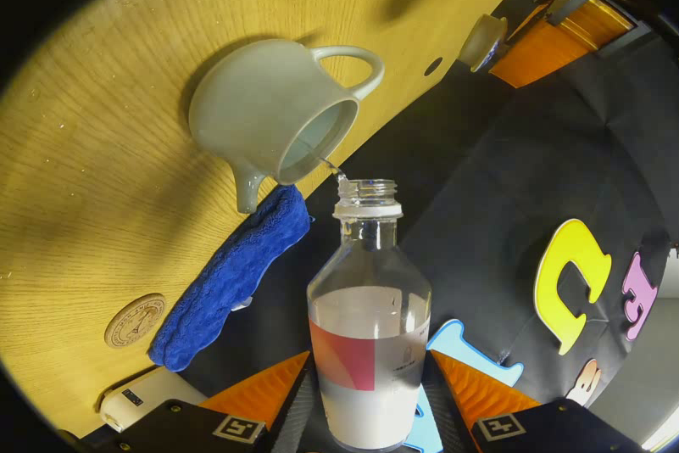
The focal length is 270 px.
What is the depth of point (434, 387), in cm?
10.5
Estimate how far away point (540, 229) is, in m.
0.49
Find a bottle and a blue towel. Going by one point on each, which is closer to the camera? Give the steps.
Bottle: pixel (368, 292), depth ≈ 10.1 cm
Blue towel: pixel (202, 313), depth ≈ 29.5 cm
Comparison: 10.1 < 29.5
Answer: bottle
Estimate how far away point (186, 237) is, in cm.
19.9
